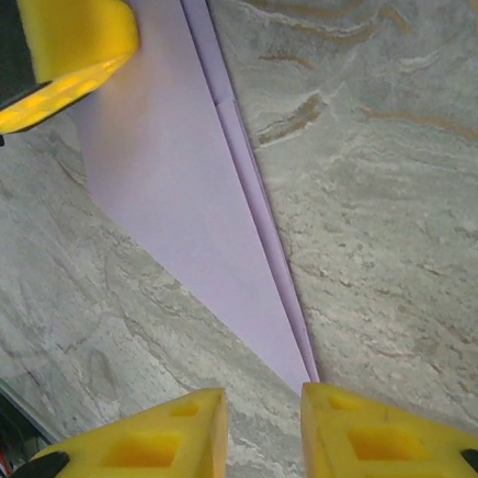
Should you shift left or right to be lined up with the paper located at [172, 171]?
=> left
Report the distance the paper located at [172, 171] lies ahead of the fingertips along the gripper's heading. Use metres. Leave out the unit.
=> 0.082
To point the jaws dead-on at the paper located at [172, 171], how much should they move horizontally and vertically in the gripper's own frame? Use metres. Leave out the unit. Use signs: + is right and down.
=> (-0.032, -0.029)
